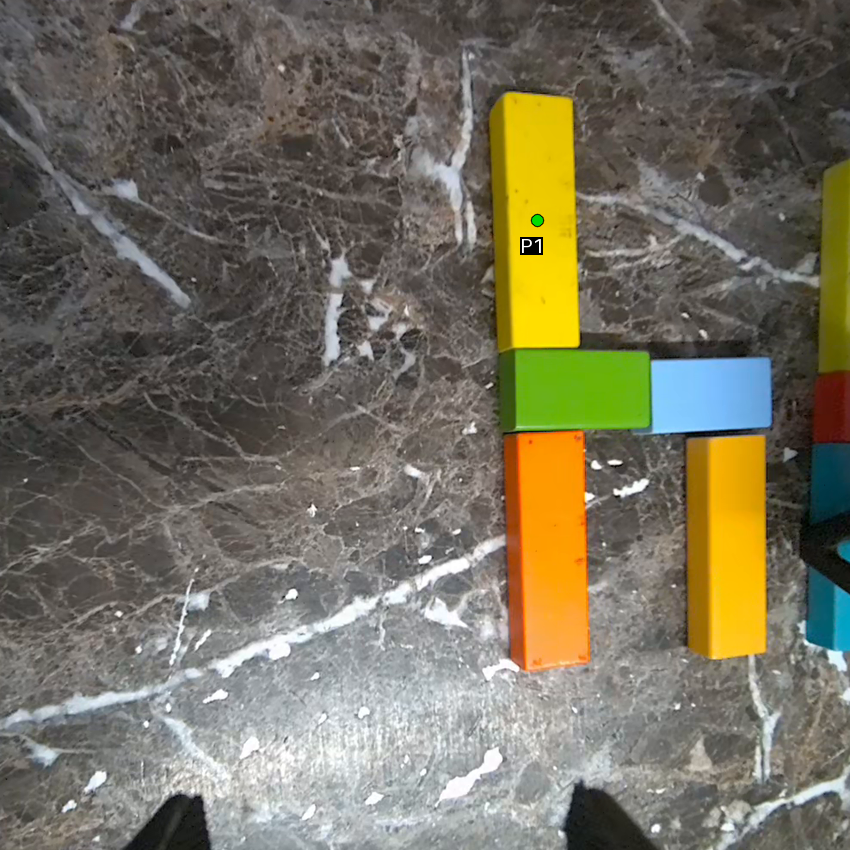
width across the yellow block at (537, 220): 0.03 m.
